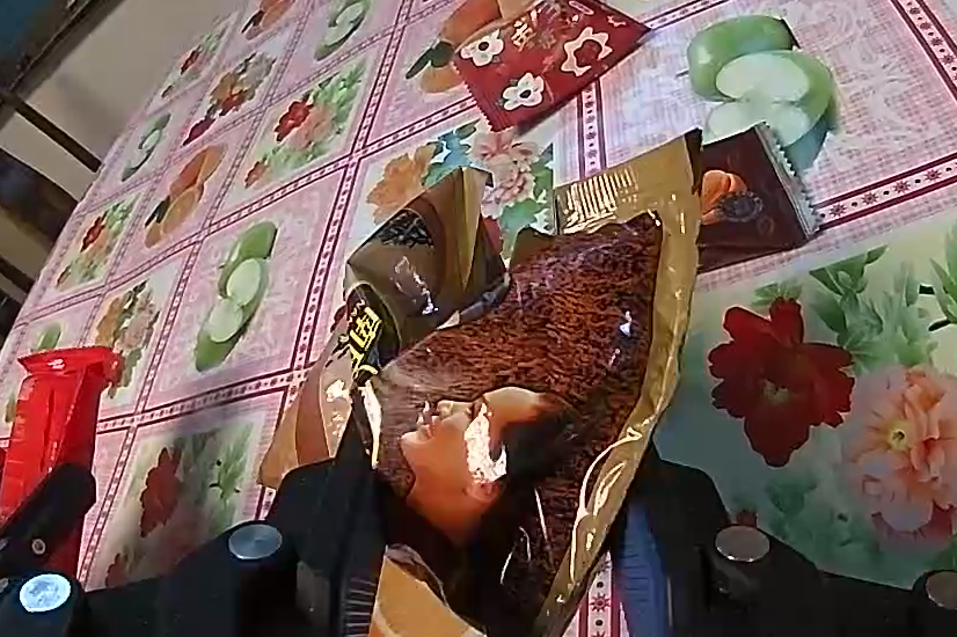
If the dark brown packet seen at 425,264 and the dark maroon packet seen at 753,207 were accidentally swapped, on which side of the dark brown packet seen at 425,264 would the dark maroon packet seen at 753,207 then be, left or right?
Left.

Tracing a straight line with your finger from the dark brown packet seen at 425,264 toward the dark maroon packet seen at 753,207, do you move right or left?
Right.

If a grayscale depth render shows close things white and distant things black, which would be whiter, the flowered packet seen at 534,60 or the dark maroon packet seen at 753,207?
The dark maroon packet.

